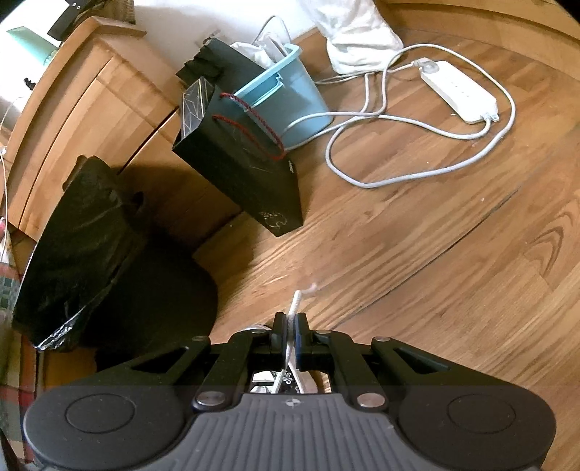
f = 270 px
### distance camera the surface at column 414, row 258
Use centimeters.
approx. 28.6 centimeters

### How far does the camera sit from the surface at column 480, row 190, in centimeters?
approx. 26.9 centimeters

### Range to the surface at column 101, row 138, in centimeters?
approx. 33.3 centimeters

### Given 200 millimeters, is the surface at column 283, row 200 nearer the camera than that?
no

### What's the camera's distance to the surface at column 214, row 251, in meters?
approx. 0.522 meters

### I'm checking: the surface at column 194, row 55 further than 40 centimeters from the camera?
yes

